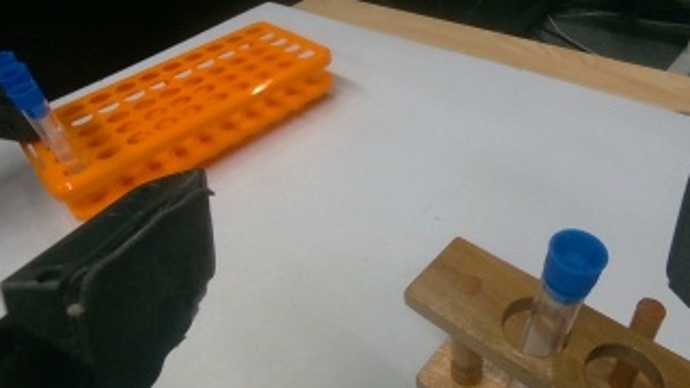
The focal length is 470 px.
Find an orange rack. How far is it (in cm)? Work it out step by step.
Pixel: (158, 121)
Endpoints: (41, 178), (320, 46)
Apparent size = sqrt((320 - 41)**2 + (178 - 46)**2) = 309 px
Actual size ~ 24.0 cm
Depth = focal length * actual size / apparent size = 470 * 24.0 / 309 = 36.5 cm
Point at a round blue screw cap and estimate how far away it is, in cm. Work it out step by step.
Pixel: (578, 253)
Endpoints: (566, 302), (584, 231)
Apparent size = sqrt((584 - 566)**2 + (302 - 231)**2) = 73 px
Actual size ~ 2.1 cm
Depth = focal length * actual size / apparent size = 470 * 2.1 / 73 = 13.5 cm
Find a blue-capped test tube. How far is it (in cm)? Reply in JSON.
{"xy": [16, 80], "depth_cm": 29.2}
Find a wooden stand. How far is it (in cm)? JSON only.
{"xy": [615, 378], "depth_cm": 20.1}
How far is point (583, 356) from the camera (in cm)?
14.9
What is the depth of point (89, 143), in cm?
35.1
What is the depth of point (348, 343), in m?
0.255
